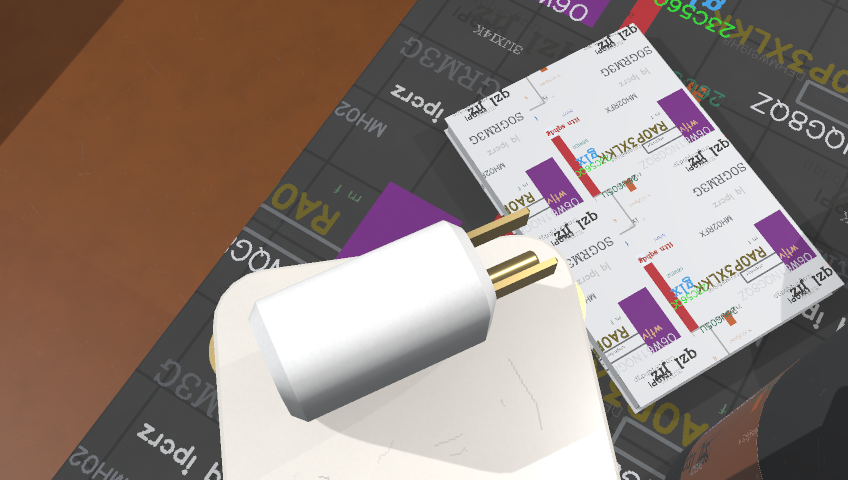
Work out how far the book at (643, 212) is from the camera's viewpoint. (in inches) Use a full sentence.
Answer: The z-distance from the camera to the book at (643, 212) is 21.4in.
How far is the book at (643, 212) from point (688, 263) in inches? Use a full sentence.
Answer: The direct distance between the book at (643, 212) and point (688, 263) works out to 1.5in.
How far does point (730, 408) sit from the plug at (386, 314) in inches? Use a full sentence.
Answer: The real-world distance between the plug at (386, 314) and point (730, 408) is approximately 14.8in.
